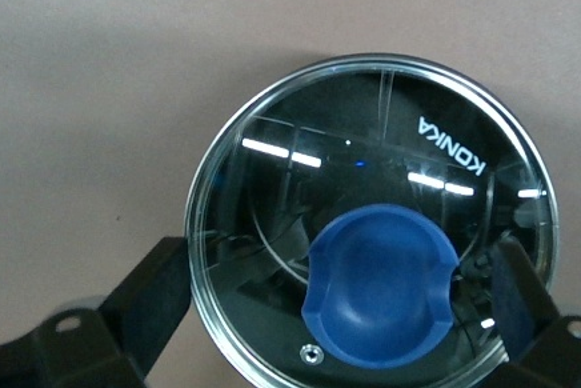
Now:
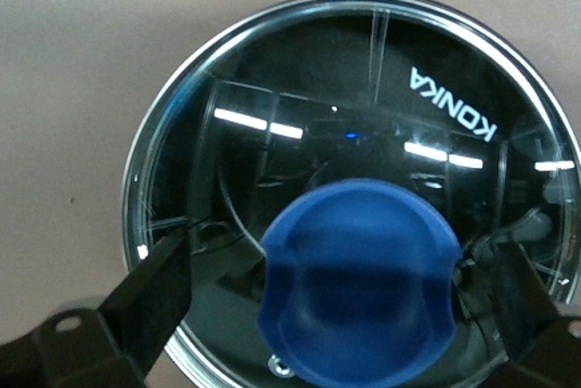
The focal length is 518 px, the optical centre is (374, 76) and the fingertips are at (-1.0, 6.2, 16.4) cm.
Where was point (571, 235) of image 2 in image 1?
[544, 251]
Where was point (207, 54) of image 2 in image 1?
[251, 107]
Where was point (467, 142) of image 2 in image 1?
[460, 173]
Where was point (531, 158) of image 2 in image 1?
[512, 188]
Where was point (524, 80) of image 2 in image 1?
[508, 128]
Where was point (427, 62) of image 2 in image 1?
[432, 112]
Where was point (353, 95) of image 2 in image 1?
[365, 131]
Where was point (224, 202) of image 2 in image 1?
[251, 218]
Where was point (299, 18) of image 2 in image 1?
[331, 74]
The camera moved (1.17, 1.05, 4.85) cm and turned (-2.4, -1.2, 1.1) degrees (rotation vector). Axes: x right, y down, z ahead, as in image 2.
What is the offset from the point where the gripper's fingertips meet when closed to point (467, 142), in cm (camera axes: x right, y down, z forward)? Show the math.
Same point in image 1: (460, 173)
Lens distortion: small
Without the rotation = (460, 173) rotated by (2.4, 1.2, -1.1) degrees = (472, 149)
Shift in y = 149 − 142 = 7 px, too small to triangulate
Estimated depth ≈ 18.6 cm
Right of the camera = (x − centre x) × depth / focal length = (467 − 374) × 18.6 / 518 = 3.3 cm
Down from the camera = (y − centre y) × depth / focal length = (142 − 76) × 18.6 / 518 = 2.4 cm
Offset = (right, down, depth) − fingertips = (3.3, 2.4, 18.6) − (-1.0, 6.2, 16.4) = (4.3, -3.8, 2.2) cm
Between the fingers? no
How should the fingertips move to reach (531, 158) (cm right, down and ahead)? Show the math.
Same point in image 1: (512, 188)
Lens distortion: small
Without the rotation = (512, 188) rotated by (2.4, 1.2, -1.1) degrees = (524, 163)
Shift in x = 524 − 531 = -7 px, too small to triangulate
Estimated depth ≈ 18.3 cm
Right of the camera = (x − centre x) × depth / focal length = (531 − 374) × 18.3 / 518 = 5.5 cm
Down from the camera = (y − centre y) × depth / focal length = (158 − 76) × 18.3 / 518 = 2.9 cm
Offset = (right, down, depth) − fingertips = (5.5, 2.9, 18.3) − (-1.0, 6.2, 16.4) = (6.5, -3.3, 1.9) cm
Between the fingers? no
